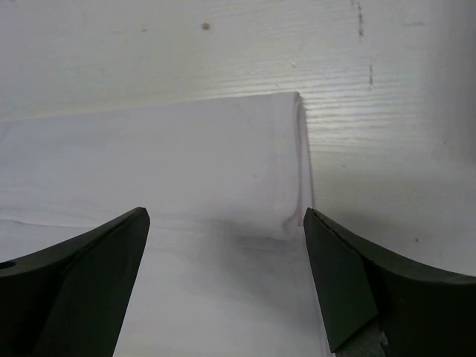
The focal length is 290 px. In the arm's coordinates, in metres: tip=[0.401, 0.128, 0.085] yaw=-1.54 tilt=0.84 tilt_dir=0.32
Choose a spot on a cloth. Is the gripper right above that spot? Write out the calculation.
Cloth: at (217, 169)
Spot straight below the gripper: (260, 196)
Offset right in the image: about -0.034 m
Offset up in the image: about 0.019 m
Image right, in the arm's axes = (cos(yaw), sin(yaw)) = (cos(-1.54), sin(-1.54)) = (0.031, -1.000)
Image up, in the arm's axes = (-sin(yaw), cos(yaw)) = (1.000, 0.031)
Move = offset right * image right + offset up * image up = -0.034 * (0.031, -1.000) + 0.019 * (1.000, 0.031) = (0.018, 0.035) m
Target = tip + move = (0.401, 0.128) + (0.018, 0.035) = (0.419, 0.163) m
Length of the move = sqrt(0.018^2 + 0.035^2) = 0.039 m
Lined up (within 0.02 m)? 0.039 >= 0.02, so no
